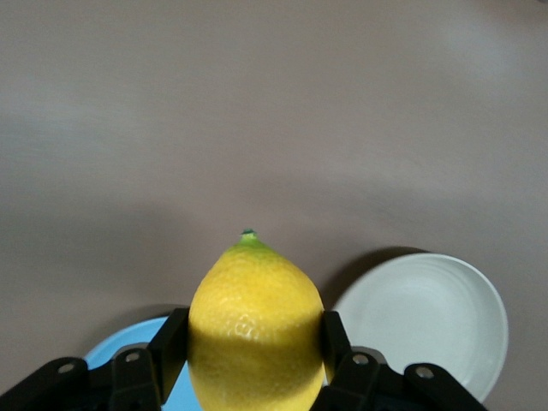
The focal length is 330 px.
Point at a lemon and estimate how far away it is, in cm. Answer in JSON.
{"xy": [255, 329], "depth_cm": 13.4}
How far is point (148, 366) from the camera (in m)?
0.108
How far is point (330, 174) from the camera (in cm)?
31.1
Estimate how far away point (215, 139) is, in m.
0.291
